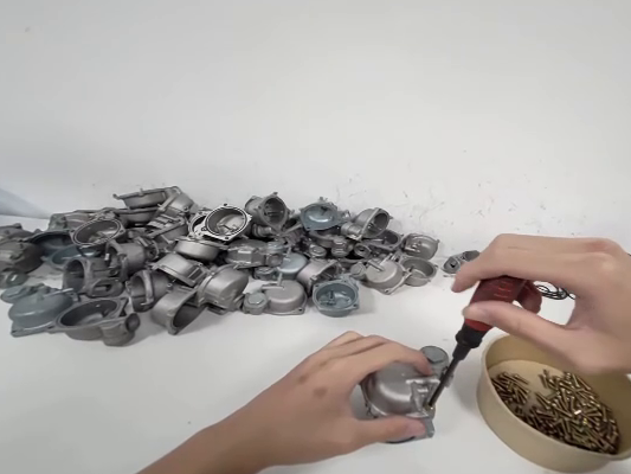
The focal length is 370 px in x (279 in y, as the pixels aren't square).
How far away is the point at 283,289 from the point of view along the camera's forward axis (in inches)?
18.59

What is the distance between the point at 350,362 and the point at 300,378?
3.9 cm

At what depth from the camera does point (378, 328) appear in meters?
0.464

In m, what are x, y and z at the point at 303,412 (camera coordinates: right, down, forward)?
(-0.003, 0.153, 0.272)

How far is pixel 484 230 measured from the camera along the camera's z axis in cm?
56.3

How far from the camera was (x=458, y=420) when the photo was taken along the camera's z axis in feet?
1.148

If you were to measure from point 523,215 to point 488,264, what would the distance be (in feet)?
1.406

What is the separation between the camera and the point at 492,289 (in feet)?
0.652

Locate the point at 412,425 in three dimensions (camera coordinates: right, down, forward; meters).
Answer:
(0.075, 0.181, 0.286)

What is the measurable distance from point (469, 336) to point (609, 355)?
0.086 metres

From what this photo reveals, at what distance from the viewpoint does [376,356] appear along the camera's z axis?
28.6 cm

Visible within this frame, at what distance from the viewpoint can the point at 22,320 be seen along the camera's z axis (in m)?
0.457

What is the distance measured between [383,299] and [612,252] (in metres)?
0.365

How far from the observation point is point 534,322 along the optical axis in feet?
0.593

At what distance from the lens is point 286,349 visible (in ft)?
1.359

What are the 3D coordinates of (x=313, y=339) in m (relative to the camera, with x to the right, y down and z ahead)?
(0.005, 0.145, 0.428)
